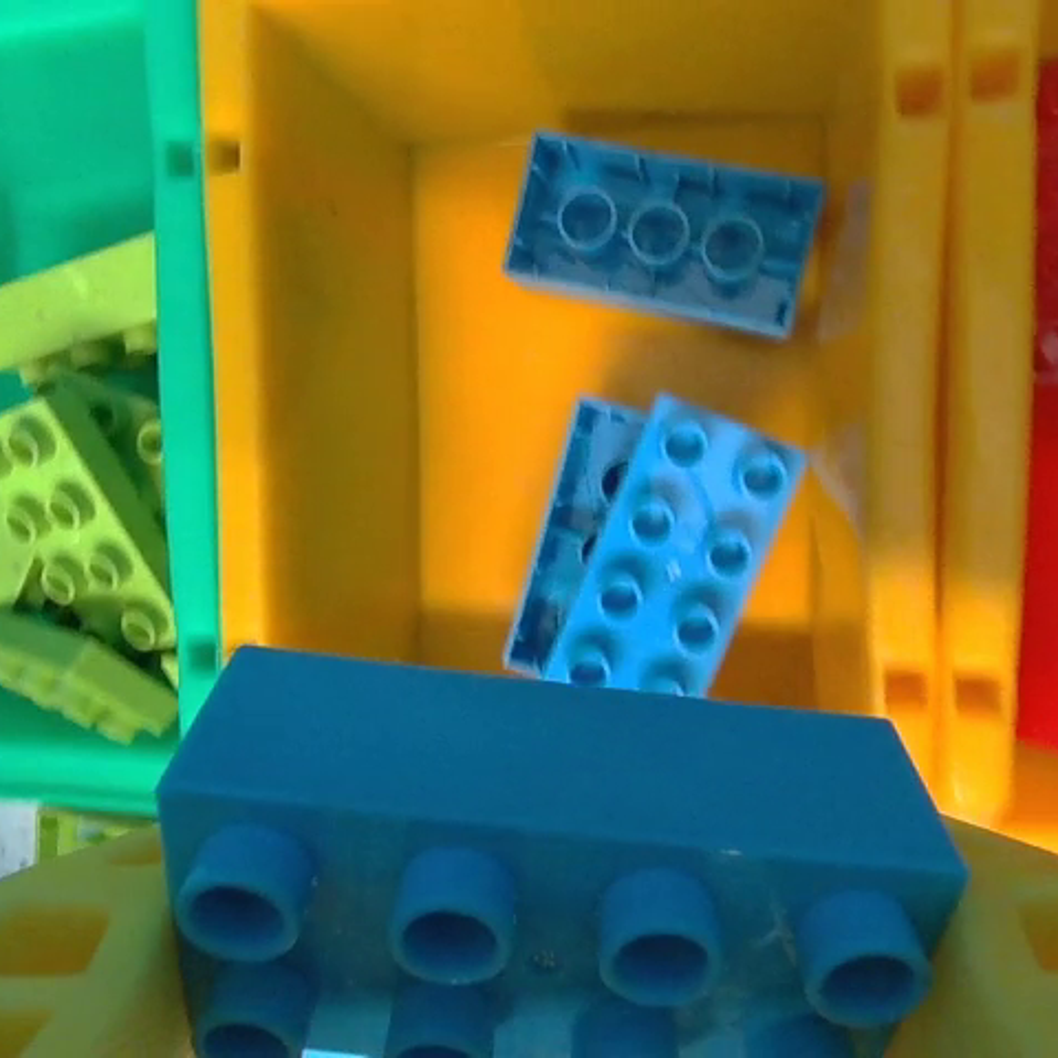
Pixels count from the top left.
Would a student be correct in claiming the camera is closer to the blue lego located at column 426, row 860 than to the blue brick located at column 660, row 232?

yes

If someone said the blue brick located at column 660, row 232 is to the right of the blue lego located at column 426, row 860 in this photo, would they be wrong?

no

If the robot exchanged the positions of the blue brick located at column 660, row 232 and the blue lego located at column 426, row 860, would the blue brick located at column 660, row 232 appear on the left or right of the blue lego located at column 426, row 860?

left

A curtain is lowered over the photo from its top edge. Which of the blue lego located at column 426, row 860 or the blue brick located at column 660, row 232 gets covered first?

the blue brick

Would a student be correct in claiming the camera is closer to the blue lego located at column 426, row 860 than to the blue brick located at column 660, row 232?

yes

